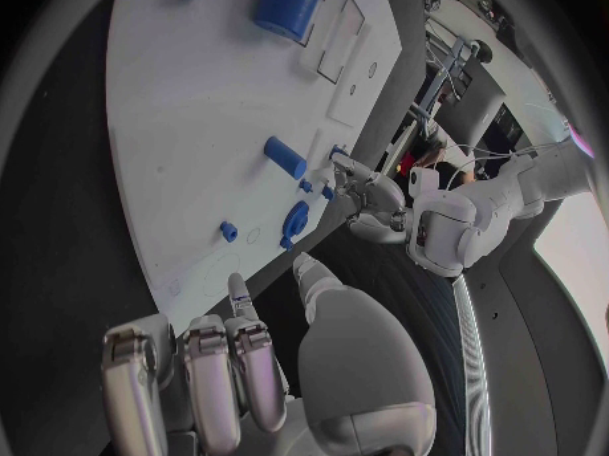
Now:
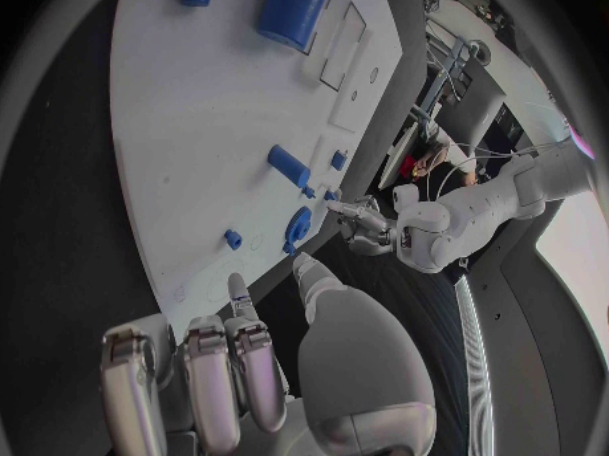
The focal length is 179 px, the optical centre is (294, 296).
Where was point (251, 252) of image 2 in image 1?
[247, 246]
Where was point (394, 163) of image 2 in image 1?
[393, 161]
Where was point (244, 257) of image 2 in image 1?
[241, 251]
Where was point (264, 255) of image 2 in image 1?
[261, 249]
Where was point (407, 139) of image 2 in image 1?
[406, 138]
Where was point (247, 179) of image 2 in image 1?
[243, 170]
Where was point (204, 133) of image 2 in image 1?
[200, 122]
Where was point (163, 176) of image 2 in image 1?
[158, 166]
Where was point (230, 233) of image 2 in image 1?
[225, 225]
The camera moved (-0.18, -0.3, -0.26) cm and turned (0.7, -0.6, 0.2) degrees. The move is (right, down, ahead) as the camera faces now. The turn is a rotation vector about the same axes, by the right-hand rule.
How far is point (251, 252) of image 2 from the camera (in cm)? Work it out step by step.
Match in image 1: (247, 246)
Lens distortion: too large to triangulate
Depth ≈ 23.6 cm
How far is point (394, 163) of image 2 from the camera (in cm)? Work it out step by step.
Match in image 1: (393, 161)
Lens distortion: too large to triangulate
Depth ≈ 133.1 cm
